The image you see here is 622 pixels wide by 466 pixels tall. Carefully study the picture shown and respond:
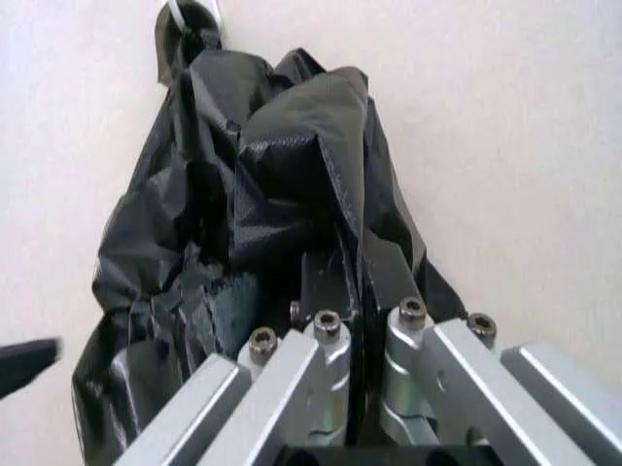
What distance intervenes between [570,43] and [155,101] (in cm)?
36.6

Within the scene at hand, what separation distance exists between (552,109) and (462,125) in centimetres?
6.7

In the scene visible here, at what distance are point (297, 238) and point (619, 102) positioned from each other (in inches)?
10.99

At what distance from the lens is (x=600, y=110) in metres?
0.241

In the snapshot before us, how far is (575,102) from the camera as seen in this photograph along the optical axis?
0.799 feet

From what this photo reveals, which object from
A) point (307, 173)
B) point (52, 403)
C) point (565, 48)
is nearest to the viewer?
point (307, 173)

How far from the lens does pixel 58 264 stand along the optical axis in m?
0.385

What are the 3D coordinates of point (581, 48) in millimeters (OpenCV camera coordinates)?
(208, -107, 237)

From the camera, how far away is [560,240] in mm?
261

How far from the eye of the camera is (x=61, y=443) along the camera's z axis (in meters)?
0.437

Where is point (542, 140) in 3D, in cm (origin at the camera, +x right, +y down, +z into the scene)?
(19.0, -5.8, 25.3)

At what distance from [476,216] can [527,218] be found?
0.040 meters

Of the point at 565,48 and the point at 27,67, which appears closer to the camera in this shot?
the point at 565,48

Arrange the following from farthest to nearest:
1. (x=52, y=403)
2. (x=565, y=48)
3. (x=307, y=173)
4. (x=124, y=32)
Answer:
1. (x=52, y=403)
2. (x=124, y=32)
3. (x=565, y=48)
4. (x=307, y=173)

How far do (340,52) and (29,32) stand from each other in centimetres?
33.6

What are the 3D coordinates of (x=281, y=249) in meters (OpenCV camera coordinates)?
(-0.010, 0.004, 0.122)

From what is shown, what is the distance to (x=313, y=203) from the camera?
11.6 centimetres

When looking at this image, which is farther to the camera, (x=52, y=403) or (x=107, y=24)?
(x=52, y=403)

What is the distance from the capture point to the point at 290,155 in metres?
0.111

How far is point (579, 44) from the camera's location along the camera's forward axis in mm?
237

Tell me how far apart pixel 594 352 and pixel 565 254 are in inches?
2.80

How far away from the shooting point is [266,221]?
0.394 ft

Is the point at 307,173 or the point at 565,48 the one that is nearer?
the point at 307,173
